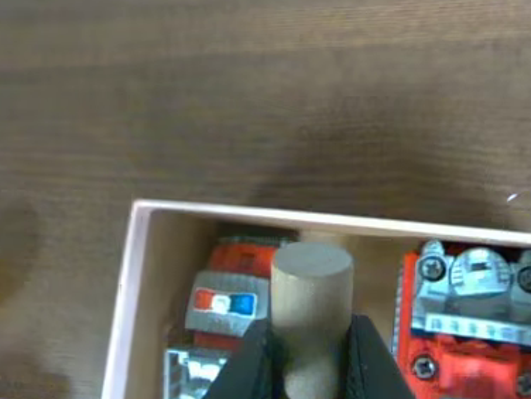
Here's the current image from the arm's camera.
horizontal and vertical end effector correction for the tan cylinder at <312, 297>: right by 3mm / up by 18mm
